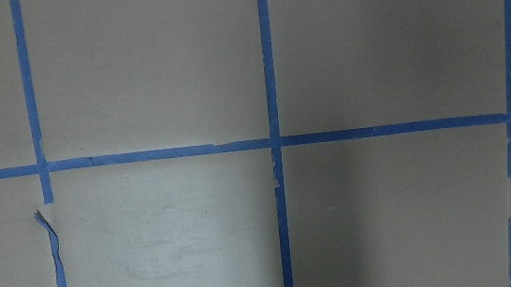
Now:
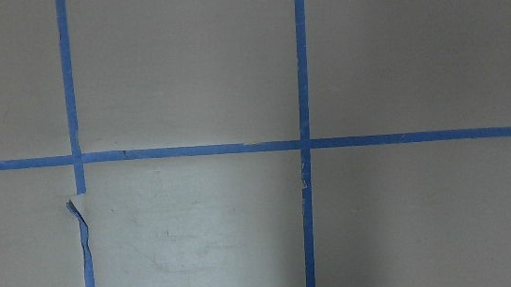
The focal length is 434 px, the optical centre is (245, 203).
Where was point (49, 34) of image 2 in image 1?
[5, 40]
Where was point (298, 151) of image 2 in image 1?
[268, 150]
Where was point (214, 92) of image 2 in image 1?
[179, 92]
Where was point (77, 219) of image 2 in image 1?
[46, 229]
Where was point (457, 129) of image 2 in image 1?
[430, 120]
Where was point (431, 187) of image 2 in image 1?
[407, 180]
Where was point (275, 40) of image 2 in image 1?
[239, 36]
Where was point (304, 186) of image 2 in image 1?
[277, 185]
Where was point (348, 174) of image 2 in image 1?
[321, 170]
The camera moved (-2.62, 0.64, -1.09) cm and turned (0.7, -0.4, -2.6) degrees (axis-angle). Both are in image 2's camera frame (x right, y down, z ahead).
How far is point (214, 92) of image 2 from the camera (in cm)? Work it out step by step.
Same point in image 1: (179, 92)
Lens distortion: small
With the camera's turn undone = (179, 92) rotated by (-0.7, 0.4, 2.6) degrees = (187, 95)
Disparity in x = 187 − 214 = -27 px
Pixels from centre = 187 − 245 = -58 px
Depth = (focal length × move right − pixels from centre × move ahead) ÷ disparity = (434 × (-2.62) − (-58) × (-1.09)) ÷ (-27) = (-1137.08 − 63.22) ÷ (-27) = -1200.3 ÷ (-27) = 44.5 cm
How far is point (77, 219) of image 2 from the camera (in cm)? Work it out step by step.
Same point in image 1: (46, 229)
Lens distortion: small
With the camera's turn undone = (46, 229) rotated by (-0.7, 0.4, 2.6) degrees = (48, 225)
Disparity in x = 48 − 77 = -29 px
Pixels from centre = 48 − 245 = -197 px
Depth = (focal length × move right − pixels from centre × move ahead) ÷ disparity = (434 × (-2.62) − (-197) × (-1.09)) ÷ (-29) = (-1137.08 − 214.73) ÷ (-29) = -1351.81 ÷ (-29) = 46.6 cm
